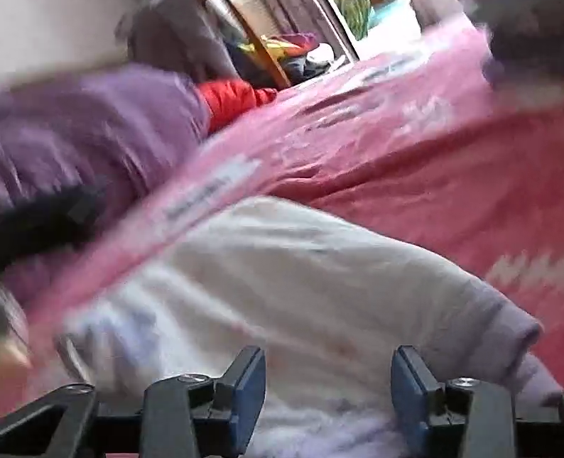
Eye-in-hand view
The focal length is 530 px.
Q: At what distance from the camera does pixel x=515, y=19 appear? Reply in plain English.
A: In this image, the depth of pixel x=515, y=19 is roughly 413 mm.
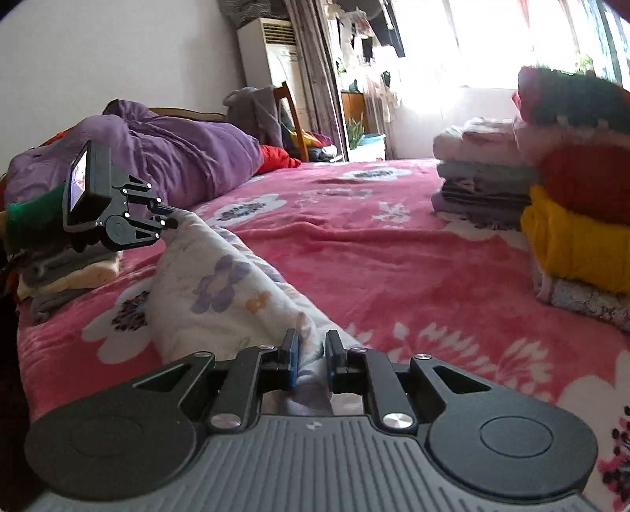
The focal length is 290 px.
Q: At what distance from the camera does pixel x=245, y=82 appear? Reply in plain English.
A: In this image, the depth of pixel x=245, y=82 is roughly 1913 mm.
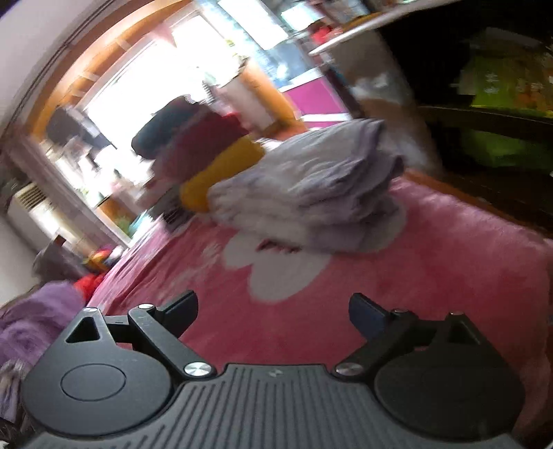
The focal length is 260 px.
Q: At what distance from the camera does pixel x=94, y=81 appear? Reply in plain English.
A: In this image, the depth of pixel x=94, y=81 is roughly 2232 mm.
